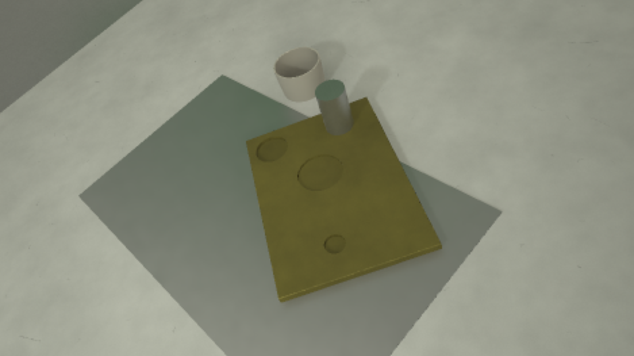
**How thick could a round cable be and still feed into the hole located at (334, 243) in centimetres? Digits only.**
2.0

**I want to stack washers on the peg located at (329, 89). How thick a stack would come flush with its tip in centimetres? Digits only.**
5.0

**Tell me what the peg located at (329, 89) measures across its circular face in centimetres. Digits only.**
3.0

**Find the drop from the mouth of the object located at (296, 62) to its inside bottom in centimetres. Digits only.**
3.1

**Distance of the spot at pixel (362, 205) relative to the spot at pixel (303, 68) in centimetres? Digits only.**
22.8

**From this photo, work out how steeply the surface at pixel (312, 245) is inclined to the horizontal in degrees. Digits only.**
0

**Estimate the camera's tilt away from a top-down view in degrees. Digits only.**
41

